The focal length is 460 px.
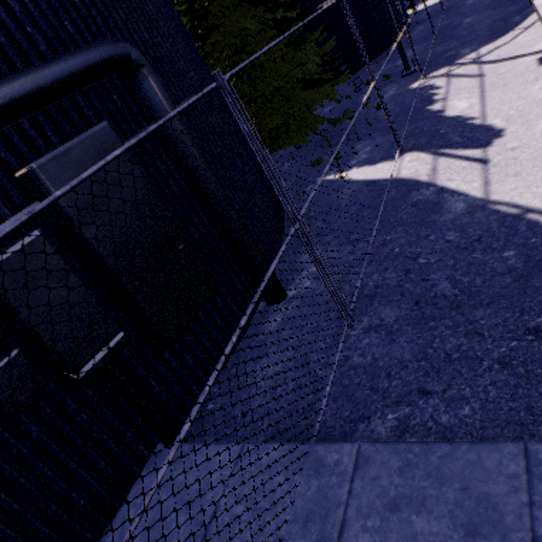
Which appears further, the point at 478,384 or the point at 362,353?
the point at 362,353

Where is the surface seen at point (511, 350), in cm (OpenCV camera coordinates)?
(221, 74, 420)

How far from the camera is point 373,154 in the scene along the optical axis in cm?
1007

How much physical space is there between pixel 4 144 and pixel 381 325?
14.1 feet

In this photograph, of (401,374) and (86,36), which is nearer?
(401,374)

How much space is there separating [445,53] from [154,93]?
12.5 m

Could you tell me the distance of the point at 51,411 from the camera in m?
4.39

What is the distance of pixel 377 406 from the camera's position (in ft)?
14.1

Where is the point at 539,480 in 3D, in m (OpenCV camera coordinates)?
(1.74, 1.36, 2.95)

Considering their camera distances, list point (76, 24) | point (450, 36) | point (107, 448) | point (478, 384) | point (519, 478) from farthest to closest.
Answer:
1. point (450, 36)
2. point (76, 24)
3. point (107, 448)
4. point (478, 384)
5. point (519, 478)

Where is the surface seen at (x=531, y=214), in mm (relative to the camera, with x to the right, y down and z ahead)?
(3467, -755, 6085)

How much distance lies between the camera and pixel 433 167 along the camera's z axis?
27.0 feet

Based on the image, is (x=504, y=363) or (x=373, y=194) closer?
(x=504, y=363)

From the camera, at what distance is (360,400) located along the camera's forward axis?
4443 mm

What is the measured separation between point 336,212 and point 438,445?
5.53 m

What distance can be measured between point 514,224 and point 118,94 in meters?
5.33

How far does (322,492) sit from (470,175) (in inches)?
237

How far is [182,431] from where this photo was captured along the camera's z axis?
2.90m

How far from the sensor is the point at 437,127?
9.76 m

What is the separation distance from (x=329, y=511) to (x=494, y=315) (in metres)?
2.60

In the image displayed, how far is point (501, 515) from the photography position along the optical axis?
114 inches

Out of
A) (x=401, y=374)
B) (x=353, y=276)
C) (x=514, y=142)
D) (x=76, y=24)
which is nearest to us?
(x=401, y=374)

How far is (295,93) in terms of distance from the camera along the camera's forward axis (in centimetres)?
1273
